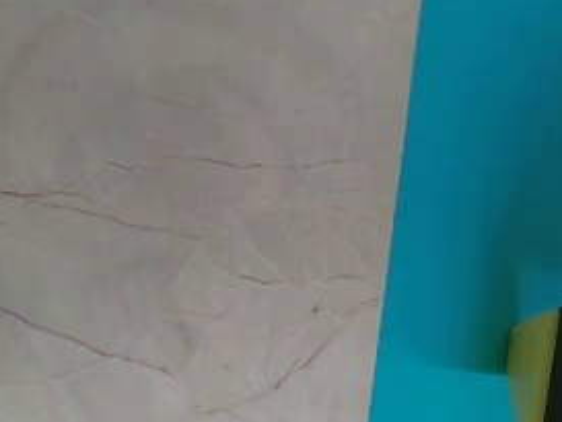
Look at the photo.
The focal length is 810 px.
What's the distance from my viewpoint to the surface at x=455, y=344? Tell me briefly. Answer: Looking through the camera, the surface at x=455, y=344 is about 20.9 centimeters away.
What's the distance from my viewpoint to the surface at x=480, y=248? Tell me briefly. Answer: Looking through the camera, the surface at x=480, y=248 is about 21.2 centimeters away.
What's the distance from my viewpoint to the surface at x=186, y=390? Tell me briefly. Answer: Looking through the camera, the surface at x=186, y=390 is about 15.9 centimeters away.
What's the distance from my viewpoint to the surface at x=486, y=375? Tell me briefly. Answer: Looking through the camera, the surface at x=486, y=375 is about 21.9 centimeters away.
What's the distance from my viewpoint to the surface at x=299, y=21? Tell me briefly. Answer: Looking through the camera, the surface at x=299, y=21 is about 16.9 centimeters away.
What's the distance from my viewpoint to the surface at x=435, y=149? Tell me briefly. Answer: Looking through the camera, the surface at x=435, y=149 is about 19.8 centimeters away.
